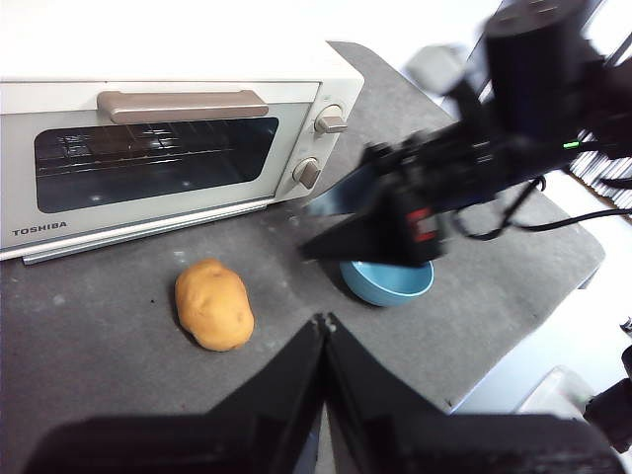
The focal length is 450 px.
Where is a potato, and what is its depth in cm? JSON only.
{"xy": [211, 298], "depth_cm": 40.5}
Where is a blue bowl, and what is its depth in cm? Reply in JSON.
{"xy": [365, 280], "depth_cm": 49.7}
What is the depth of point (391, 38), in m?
1.372
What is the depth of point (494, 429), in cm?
5.4
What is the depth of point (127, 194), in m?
0.423
